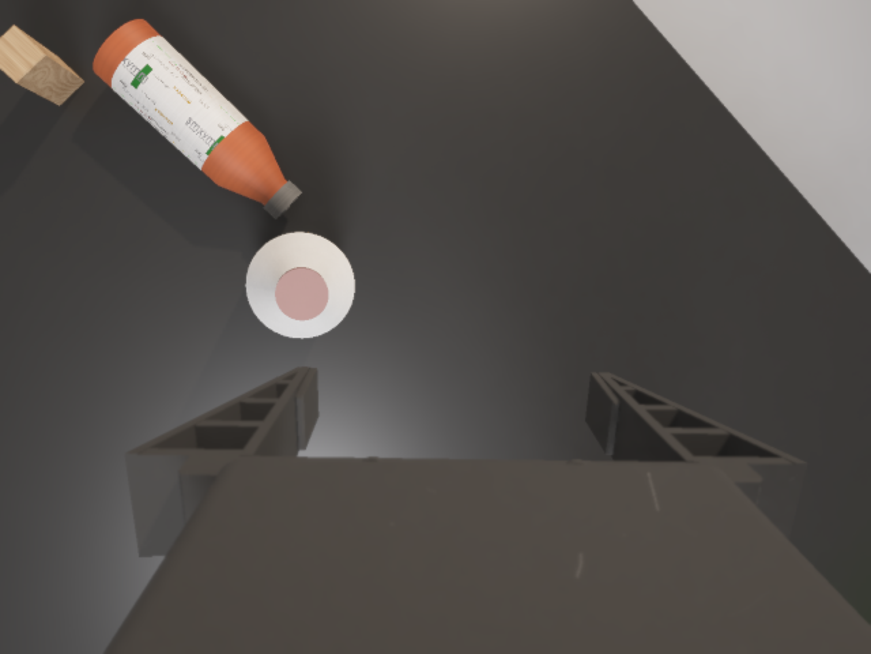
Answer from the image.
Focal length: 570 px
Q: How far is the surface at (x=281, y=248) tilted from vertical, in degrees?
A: 33 degrees.
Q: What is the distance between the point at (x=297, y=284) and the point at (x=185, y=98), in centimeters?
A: 18.3 centimetres.
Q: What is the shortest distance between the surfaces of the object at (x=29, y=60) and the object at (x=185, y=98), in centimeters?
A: 1.5 centimetres.
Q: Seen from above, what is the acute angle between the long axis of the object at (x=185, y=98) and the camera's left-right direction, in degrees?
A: 44 degrees.
